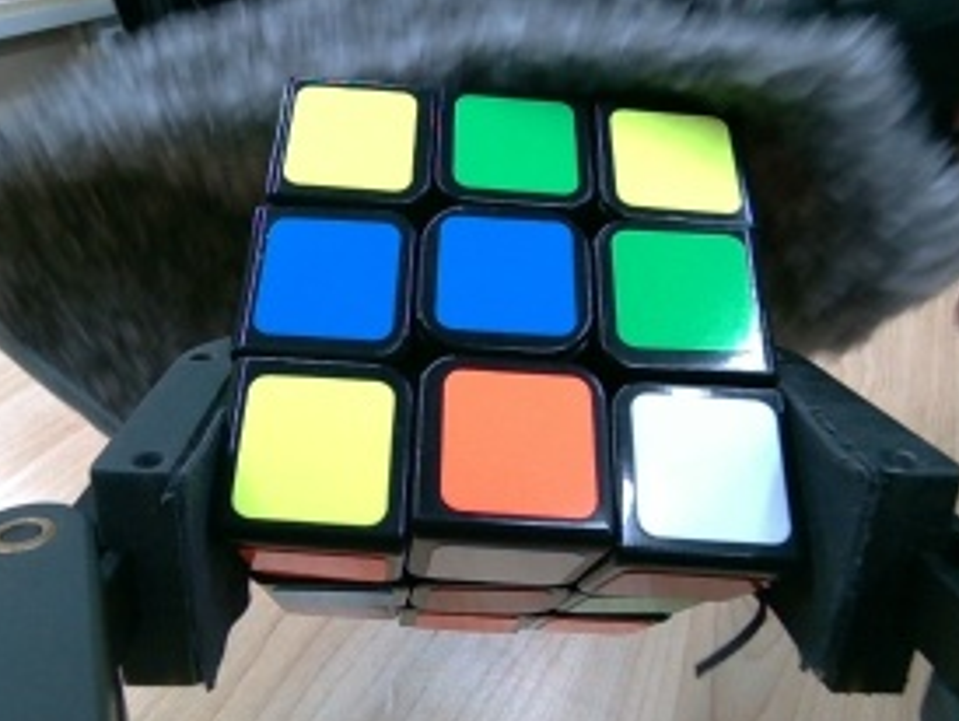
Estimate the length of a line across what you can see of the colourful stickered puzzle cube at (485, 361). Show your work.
Real span ≈ 6.3 cm
Edge pixels: (234, 343), (772, 382)
Apparent span = √((772 - 234)² + (382 - 343)²) = 539 px
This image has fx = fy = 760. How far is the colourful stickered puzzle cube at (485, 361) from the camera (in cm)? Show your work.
Depth = focal length · real span / apparent span = 760 · 6.3 / 539 = 8.9 cm
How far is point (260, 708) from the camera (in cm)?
20.7
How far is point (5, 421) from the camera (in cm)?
34.2
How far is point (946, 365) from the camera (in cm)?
31.2
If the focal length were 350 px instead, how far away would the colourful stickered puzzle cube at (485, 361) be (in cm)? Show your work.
Depth = focal length · real span / apparent span = 350 · 6.3 / 539 = 4.1 cm
